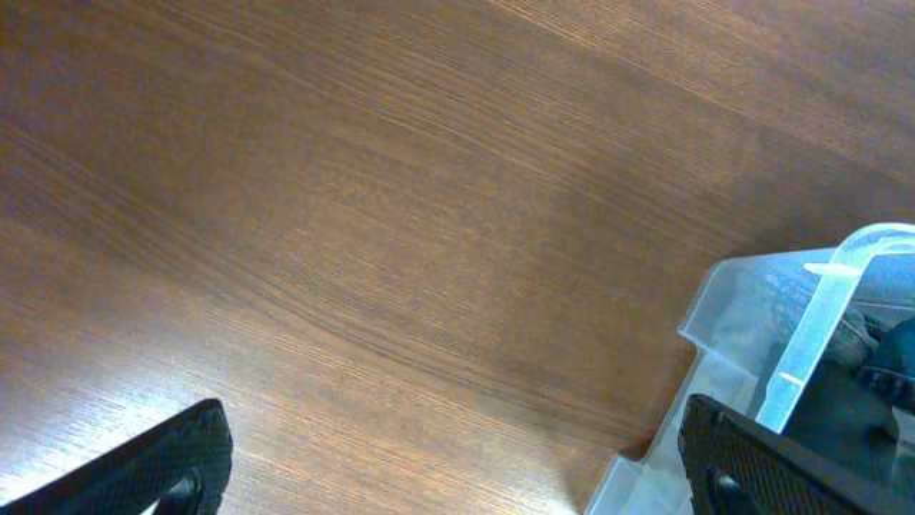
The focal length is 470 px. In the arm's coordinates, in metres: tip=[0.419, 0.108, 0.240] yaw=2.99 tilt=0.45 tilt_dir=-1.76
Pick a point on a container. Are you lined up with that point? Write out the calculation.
Container: pixel (774, 299)
Spot straight below the gripper: (451, 301)
Gap right in the picture ≈ 0.195 m
Gap up in the picture ≈ 0.010 m
Picture right, in the arm's axes = (cos(yaw), sin(yaw)) = (cos(2.99), sin(2.99)) = (-0.989, 0.151)
Picture up, in the arm's axes = (-sin(yaw), cos(yaw)) = (-0.151, -0.989)
Move = gap right × picture right + gap up × picture up = 0.195 × (-0.989, 0.151) + 0.010 × (-0.151, -0.989) = (-0.194, 0.020) m
New position = tip + move = (0.419, 0.108) + (-0.194, 0.020) = (0.225, 0.128) m
Length of the move = √((-0.194)² + 0.020²) = 0.195 m
Lined up (within 0.02 m)? 0.195 ≥ 0.02, so no
